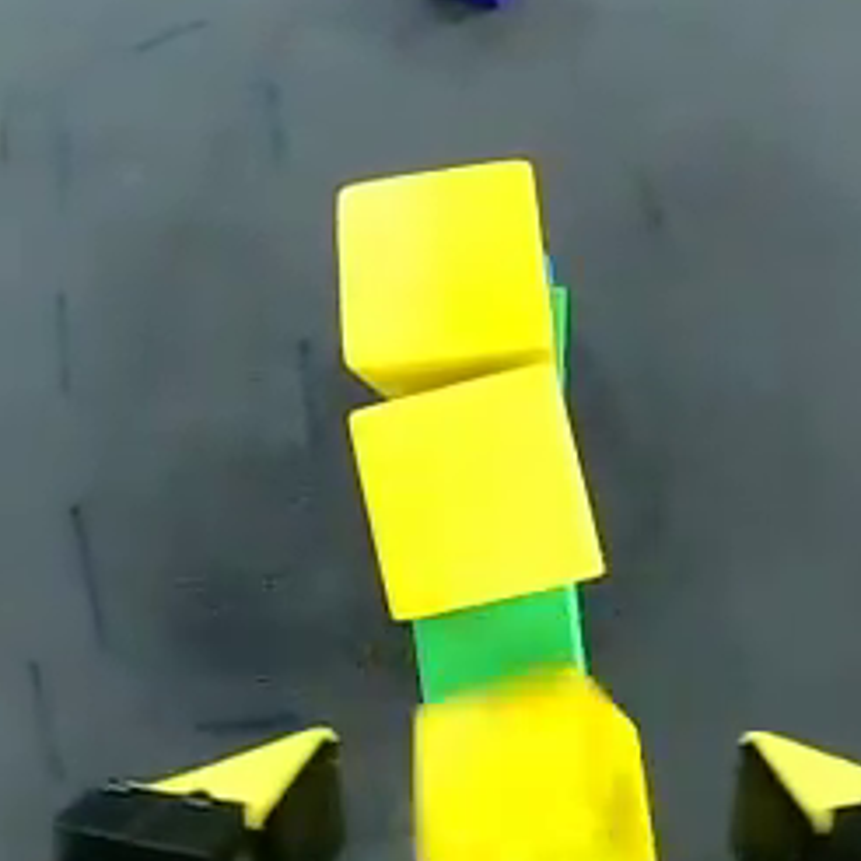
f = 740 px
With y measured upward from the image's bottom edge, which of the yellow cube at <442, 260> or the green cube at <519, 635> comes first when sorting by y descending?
the yellow cube
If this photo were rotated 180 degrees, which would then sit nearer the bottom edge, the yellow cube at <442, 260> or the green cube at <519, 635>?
the yellow cube
